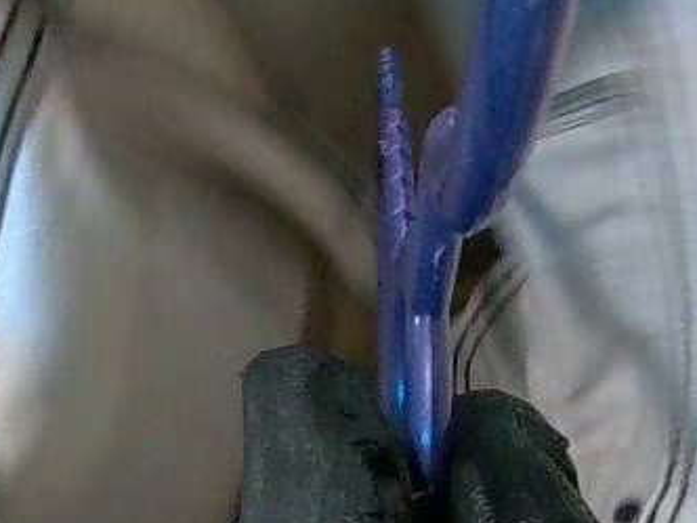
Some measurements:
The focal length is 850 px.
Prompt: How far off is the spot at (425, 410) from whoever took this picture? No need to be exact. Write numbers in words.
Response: Eight centimetres

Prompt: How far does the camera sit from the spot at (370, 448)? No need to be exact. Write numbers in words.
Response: Seven centimetres

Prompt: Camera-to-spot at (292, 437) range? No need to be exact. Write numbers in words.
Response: Seven centimetres

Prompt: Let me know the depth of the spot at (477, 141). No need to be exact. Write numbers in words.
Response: Six centimetres

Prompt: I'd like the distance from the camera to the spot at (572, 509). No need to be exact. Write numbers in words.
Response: Seven centimetres

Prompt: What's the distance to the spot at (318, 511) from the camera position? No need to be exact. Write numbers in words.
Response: Six centimetres

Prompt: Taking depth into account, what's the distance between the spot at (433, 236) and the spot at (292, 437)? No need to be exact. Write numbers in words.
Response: Two centimetres

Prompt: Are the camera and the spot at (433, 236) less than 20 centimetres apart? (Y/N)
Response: Y

